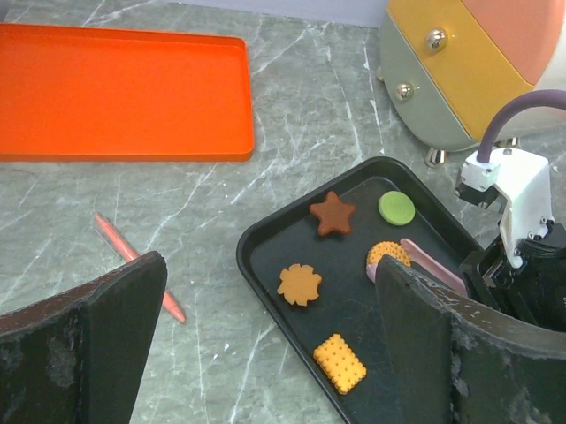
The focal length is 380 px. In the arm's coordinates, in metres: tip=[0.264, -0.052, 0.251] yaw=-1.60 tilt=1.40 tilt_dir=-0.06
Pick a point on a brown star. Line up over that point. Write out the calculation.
Brown star: pixel (333, 211)
Where the gripper would land: (232, 356)
Error right in the image ≈ 0.099 m
Error up in the image ≈ 0.152 m
Image right, in the arm's axes = (cos(yaw), sin(yaw)) = (cos(-1.60), sin(-1.60)) = (-0.029, -1.000)
Image up, in the arm's axes = (-sin(yaw), cos(yaw)) = (1.000, -0.029)
Move = error right · image right + error up · image up = 0.099 · (-0.029, -1.000) + 0.152 · (1.000, -0.029) = (0.149, -0.103) m
Target = tip + move = (0.264, -0.052) + (0.149, -0.103) = (0.413, -0.155) m
Distance to move = √(0.149² + (-0.103)²) = 0.181 m
Lined up before the move (within 0.02 m)? 0.181 ≥ 0.02, so no
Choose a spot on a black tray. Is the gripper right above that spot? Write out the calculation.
Black tray: pixel (281, 242)
Where the gripper would land: (232, 356)
Error right in the image ≈ 0.045 m
Error up in the image ≈ 0.119 m
Image right, in the arm's axes = (cos(yaw), sin(yaw)) = (cos(-1.60), sin(-1.60)) = (-0.029, -1.000)
Image up, in the arm's axes = (-sin(yaw), cos(yaw)) = (1.000, -0.029)
Move = error right · image right + error up · image up = 0.045 · (-0.029, -1.000) + 0.119 · (1.000, -0.029) = (0.118, -0.048) m
Target = tip + move = (0.264, -0.052) + (0.118, -0.048) = (0.382, -0.100) m
Distance to move = √(0.118² + (-0.048)²) = 0.127 m
Lined up (within 0.02 m)? 0.127 ≥ 0.02, so no
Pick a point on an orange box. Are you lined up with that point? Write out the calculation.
Orange box: pixel (86, 93)
Where the gripper would land: (232, 356)
Error right in the image ≈ -0.202 m
Error up in the image ≈ 0.297 m
Image right, in the arm's axes = (cos(yaw), sin(yaw)) = (cos(-1.60), sin(-1.60)) = (-0.029, -1.000)
Image up, in the arm's axes = (-sin(yaw), cos(yaw)) = (1.000, -0.029)
Move = error right · image right + error up · image up = -0.202 · (-0.029, -1.000) + 0.297 · (1.000, -0.029) = (0.303, 0.193) m
Target = tip + move = (0.264, -0.052) + (0.303, 0.193) = (0.567, 0.141) m
Distance to move = √(0.303² + 0.193²) = 0.359 m
Lined up (within 0.02 m)? 0.359 ≥ 0.02, so no
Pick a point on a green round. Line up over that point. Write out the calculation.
Green round: pixel (396, 203)
Where the gripper would land: (232, 356)
Error right in the image ≈ 0.180 m
Error up in the image ≈ 0.176 m
Image right, in the arm's axes = (cos(yaw), sin(yaw)) = (cos(-1.60), sin(-1.60)) = (-0.029, -1.000)
Image up, in the arm's axes = (-sin(yaw), cos(yaw)) = (1.000, -0.029)
Move = error right · image right + error up · image up = 0.180 · (-0.029, -1.000) + 0.176 · (1.000, -0.029) = (0.171, -0.185) m
Target = tip + move = (0.264, -0.052) + (0.171, -0.185) = (0.435, -0.237) m
Distance to move = √(0.171² + (-0.185)²) = 0.252 m
Lined up before the move (within 0.02 m)? 0.252 ≥ 0.02, so no
